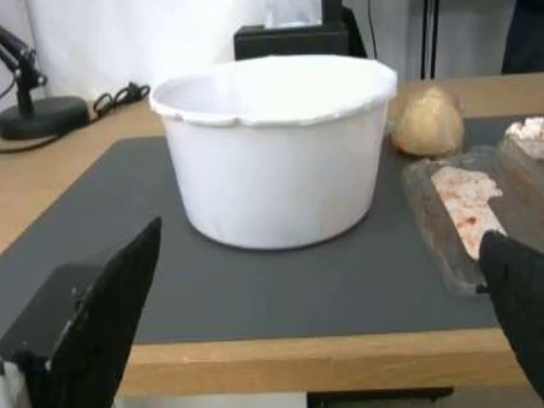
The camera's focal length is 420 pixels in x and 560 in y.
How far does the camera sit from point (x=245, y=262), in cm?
It's roughly 34.0 centimetres from the lens.
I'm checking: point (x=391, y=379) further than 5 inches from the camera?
Yes.
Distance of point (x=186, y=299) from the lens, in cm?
Estimated at 30.7 centimetres.
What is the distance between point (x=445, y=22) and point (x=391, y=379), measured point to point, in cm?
Best guess: 322.1 centimetres.
